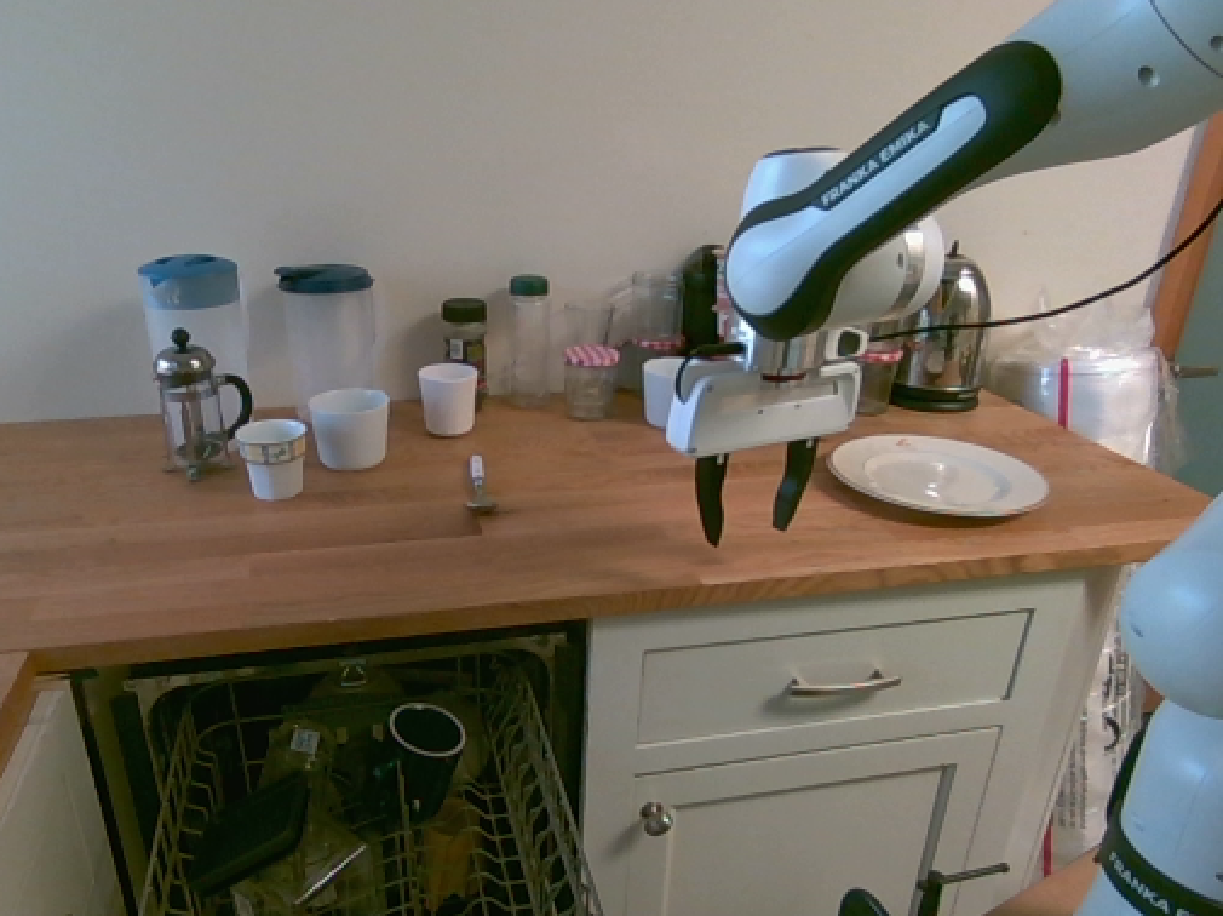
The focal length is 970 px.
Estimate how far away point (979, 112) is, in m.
0.574
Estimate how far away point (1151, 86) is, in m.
0.537
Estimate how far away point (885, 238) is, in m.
0.638
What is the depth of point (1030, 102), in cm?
55.5
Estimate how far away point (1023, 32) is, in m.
0.570
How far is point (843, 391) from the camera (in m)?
0.904
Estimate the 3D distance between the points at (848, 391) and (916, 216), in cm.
29.9
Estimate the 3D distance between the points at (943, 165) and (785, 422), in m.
0.321
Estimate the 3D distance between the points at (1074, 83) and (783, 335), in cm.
23.0
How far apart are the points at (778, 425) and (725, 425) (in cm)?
6.2
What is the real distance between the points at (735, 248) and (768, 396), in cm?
19.0
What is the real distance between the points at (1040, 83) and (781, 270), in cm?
18.6
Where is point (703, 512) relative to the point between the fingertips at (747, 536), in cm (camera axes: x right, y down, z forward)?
-4.8, -2.4, -3.0
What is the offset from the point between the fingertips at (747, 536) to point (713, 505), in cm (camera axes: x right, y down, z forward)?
-4.4, -3.0, -4.9
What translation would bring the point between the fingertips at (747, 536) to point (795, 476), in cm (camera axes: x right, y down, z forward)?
4.2, -5.8, -1.6
